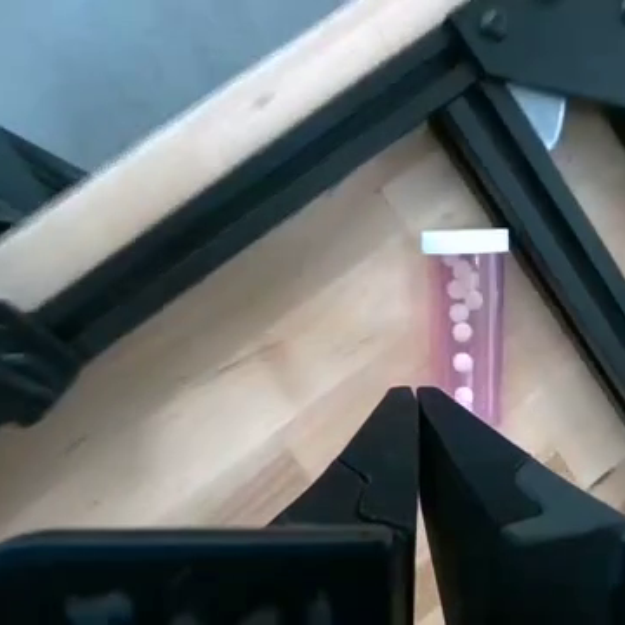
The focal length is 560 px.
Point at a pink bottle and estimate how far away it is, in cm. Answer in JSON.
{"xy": [467, 252], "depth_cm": 18.2}
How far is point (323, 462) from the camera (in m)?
0.19
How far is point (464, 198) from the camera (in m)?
0.19
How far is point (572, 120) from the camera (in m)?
0.19
